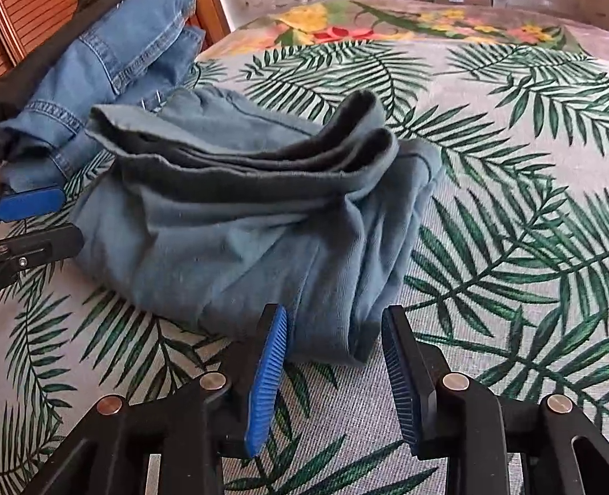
**Question:** The spot at pixel (104, 289) nearer to the lens than the spot at pixel (157, 198)? Answer in JSON.
**Answer:** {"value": false}

**Question:** The spot at pixel (484, 236) or the spot at pixel (384, 71), farther from camera? Answer in JSON.
**Answer:** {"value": "spot at pixel (384, 71)"}

**Question:** How far away from the viewer does the spot at pixel (105, 54) sit? I need it in metres. Answer in JSON.
**Answer:** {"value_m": 0.229}

**Question:** quick check: the spot at pixel (403, 19) or the spot at pixel (550, 372) closer to cam? Answer in JSON.
**Answer:** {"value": "spot at pixel (550, 372)"}

**Question:** Q: distance between the spot at pixel (105, 54) and the spot at pixel (384, 71)? I need it in metres. Answer in JSON.
**Answer:** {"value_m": 0.235}

**Question:** how far away is the spot at pixel (403, 19) from the spot at pixel (484, 236)
I need it in metres. Answer in JSON.
**Answer:** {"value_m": 1.117}

